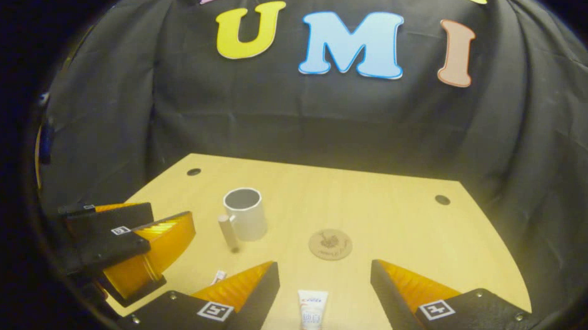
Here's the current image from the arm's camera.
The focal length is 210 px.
Give the depth of the coaster at (330,244) relative to the camera. Answer in a sentence.

I'd say 38.4 centimetres.

Where along the depth axis is pixel (286,178), counting from the camera? Answer in a sentence.

That's 67.8 centimetres.

Tell me the distance between the camera and the cup at (246,213). Answer in a sentence.

Its depth is about 36.1 centimetres.

Estimate how far the coaster at (330,244) lies from the cup at (246,213) in the physical scene. Tell me briefly.

roughly 18.6 centimetres

How far away does pixel (406,79) sit from the point where this was shot? Tell me briefly.

54.9 centimetres.

Calculate the distance from pixel (286,178) to pixel (382,60). Tell me briefly.

roughly 56.9 centimetres

At what distance from the camera does pixel (455,155) appear? Answer in a sentence.

The depth is 58.6 centimetres.

